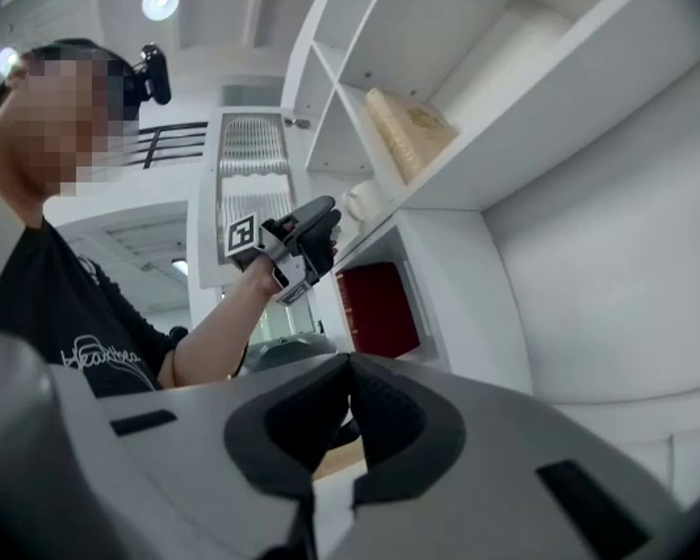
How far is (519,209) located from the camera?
0.273m

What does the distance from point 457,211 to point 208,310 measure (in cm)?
160.3

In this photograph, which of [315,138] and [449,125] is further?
[315,138]

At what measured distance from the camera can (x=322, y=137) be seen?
424 millimetres

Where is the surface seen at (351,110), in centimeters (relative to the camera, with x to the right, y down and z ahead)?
(0.2, -29.2, 27.3)

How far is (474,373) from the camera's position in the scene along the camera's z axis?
0.223 meters

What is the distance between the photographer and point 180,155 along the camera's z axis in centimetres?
157.3

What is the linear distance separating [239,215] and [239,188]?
8.7 centimetres

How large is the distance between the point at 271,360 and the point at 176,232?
8.186 feet

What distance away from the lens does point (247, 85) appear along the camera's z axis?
204.9 centimetres

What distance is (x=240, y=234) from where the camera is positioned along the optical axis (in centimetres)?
28.1

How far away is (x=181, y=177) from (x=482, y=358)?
2.289 meters

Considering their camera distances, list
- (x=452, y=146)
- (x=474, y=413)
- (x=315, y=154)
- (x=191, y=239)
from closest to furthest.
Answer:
(x=474, y=413) → (x=452, y=146) → (x=315, y=154) → (x=191, y=239)

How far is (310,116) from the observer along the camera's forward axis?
0.598 metres

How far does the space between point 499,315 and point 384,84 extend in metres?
0.503

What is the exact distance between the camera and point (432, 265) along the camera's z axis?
236mm

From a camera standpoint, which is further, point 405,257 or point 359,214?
point 405,257

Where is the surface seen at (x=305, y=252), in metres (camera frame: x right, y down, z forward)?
(-0.074, -0.045, 0.320)

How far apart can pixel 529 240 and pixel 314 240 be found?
377mm

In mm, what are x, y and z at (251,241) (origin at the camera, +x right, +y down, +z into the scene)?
(-146, -54, 271)

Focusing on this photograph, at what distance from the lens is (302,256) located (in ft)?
1.051

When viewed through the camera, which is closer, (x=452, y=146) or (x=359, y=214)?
(x=452, y=146)

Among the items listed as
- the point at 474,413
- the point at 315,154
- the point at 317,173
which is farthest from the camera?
the point at 317,173
